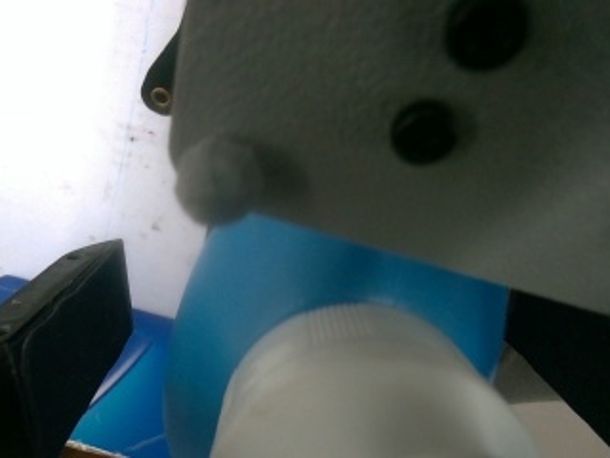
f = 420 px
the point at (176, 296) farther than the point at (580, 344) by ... 27.4 cm
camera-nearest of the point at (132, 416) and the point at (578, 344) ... the point at (578, 344)
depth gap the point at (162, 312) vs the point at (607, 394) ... 28.1 cm
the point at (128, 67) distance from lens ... 32.1 cm
